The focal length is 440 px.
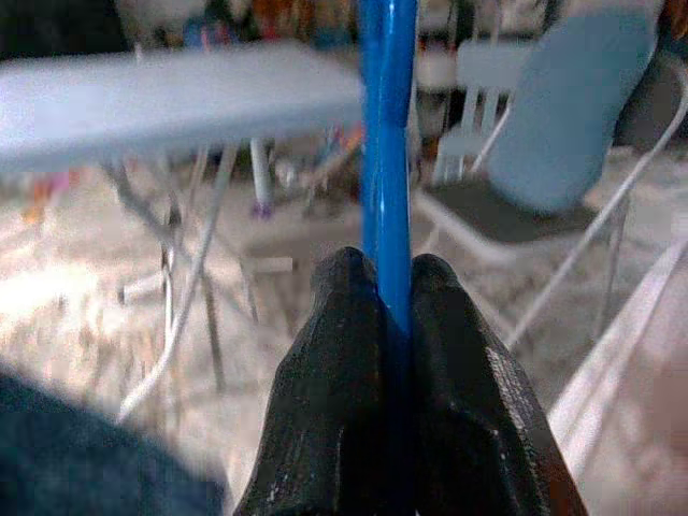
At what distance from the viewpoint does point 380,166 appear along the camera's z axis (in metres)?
0.09

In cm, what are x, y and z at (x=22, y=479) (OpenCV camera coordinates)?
(-17.4, 12.2, 23.9)

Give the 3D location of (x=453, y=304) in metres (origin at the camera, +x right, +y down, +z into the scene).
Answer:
(0.019, 0.008, 0.073)

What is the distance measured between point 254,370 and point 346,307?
1.05 m

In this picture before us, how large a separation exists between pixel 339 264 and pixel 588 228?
0.91m

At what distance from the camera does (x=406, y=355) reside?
0.233 feet

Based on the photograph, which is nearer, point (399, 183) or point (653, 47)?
point (399, 183)

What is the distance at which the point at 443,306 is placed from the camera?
2.86 inches

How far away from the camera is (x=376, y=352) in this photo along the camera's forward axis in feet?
0.20

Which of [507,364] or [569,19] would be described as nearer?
[507,364]

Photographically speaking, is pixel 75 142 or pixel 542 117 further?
pixel 542 117

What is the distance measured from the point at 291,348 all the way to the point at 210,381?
1.05 meters

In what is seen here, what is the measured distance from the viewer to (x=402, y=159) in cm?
9.4

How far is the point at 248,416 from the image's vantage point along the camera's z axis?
0.95 metres

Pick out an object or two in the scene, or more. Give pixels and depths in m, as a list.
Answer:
- blue rod (387, 130): 0.097 m

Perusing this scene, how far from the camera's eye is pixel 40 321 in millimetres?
1246

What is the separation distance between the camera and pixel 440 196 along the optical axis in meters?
1.01

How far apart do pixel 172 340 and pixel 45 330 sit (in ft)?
1.77
